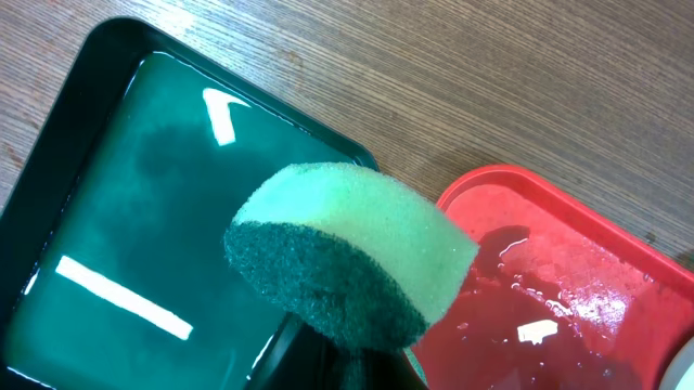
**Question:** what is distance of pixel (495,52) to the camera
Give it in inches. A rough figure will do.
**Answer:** approximately 10 inches

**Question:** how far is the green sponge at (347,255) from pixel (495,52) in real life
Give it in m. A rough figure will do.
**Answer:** approximately 0.24 metres

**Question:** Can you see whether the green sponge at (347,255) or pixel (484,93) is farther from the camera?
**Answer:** pixel (484,93)

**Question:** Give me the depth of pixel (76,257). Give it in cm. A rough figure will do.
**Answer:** approximately 25 centimetres

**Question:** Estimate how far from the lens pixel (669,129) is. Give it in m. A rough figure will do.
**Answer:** approximately 0.26 metres

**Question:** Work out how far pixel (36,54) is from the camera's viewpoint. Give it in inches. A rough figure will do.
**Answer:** approximately 9 inches

